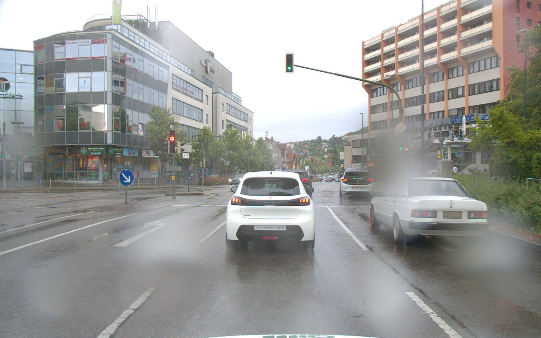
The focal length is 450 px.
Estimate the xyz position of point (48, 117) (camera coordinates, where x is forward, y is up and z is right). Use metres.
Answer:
(62.09, 6.32, -30.85)

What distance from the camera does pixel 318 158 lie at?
26.3 ft

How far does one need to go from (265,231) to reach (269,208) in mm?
396

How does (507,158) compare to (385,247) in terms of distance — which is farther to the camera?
(507,158)

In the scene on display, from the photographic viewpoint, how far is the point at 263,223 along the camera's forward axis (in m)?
7.88

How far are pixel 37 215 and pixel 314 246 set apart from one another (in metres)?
10.0

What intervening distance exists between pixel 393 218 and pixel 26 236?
7935mm

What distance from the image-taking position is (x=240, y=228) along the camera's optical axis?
313 inches

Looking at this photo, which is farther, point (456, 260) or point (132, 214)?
point (132, 214)

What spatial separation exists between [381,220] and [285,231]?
4.66 meters

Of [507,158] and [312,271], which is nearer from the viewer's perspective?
[312,271]

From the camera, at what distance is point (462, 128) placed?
237 ft

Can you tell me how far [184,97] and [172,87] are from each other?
522 centimetres

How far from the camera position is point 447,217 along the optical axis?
28.0 ft

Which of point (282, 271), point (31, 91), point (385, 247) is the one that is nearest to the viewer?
point (282, 271)

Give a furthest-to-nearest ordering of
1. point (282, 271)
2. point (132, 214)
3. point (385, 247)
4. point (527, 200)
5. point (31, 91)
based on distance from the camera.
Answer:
1. point (31, 91)
2. point (132, 214)
3. point (527, 200)
4. point (385, 247)
5. point (282, 271)

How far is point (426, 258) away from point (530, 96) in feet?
131

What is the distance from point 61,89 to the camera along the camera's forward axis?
52202 millimetres

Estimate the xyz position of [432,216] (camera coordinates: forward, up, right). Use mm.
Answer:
(8464, -889, 2941)

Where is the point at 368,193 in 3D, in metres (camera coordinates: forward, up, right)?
(23.14, -1.35, 4.75)

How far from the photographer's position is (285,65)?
23.2m

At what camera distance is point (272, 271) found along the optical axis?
25.8 ft

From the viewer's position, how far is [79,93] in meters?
51.7
